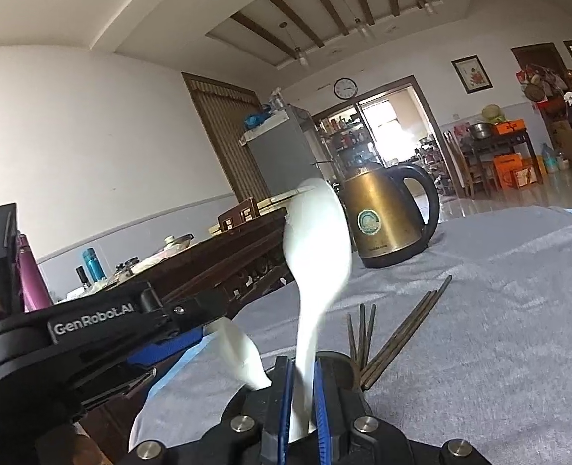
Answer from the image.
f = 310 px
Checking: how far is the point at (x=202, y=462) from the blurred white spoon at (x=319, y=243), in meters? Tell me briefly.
The point at (x=202, y=462) and the blurred white spoon at (x=319, y=243) are 0.121 meters apart.
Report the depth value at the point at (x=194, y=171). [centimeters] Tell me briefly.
From the lens, the point at (x=194, y=171) is about 244.3 centimeters away.
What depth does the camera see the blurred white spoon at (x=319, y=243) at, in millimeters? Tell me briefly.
The range from the camera to the blurred white spoon at (x=319, y=243) is 160 millimeters.
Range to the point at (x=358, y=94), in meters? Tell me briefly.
In camera coordinates, the point at (x=358, y=94) has a depth of 4.328 meters.
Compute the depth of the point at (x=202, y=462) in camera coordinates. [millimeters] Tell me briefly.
The camera sees the point at (x=202, y=462) at a depth of 57 millimeters.
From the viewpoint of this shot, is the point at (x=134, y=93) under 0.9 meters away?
No
